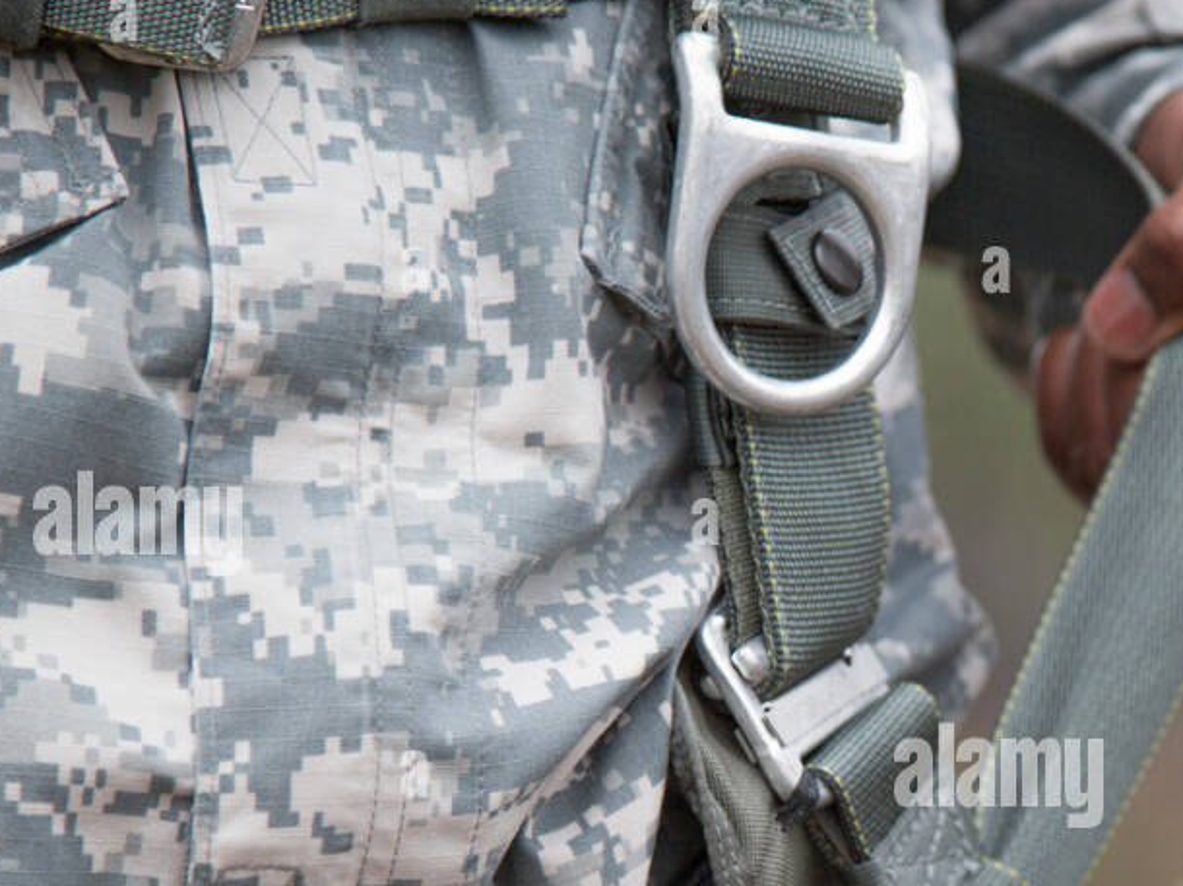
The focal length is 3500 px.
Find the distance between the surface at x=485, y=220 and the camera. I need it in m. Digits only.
0.863

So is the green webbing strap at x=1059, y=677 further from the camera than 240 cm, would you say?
Nope.

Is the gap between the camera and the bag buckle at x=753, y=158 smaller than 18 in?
Nope.

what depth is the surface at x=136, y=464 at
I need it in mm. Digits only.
834

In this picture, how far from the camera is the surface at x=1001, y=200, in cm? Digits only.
102.1

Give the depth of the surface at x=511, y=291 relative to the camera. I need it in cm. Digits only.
86.3

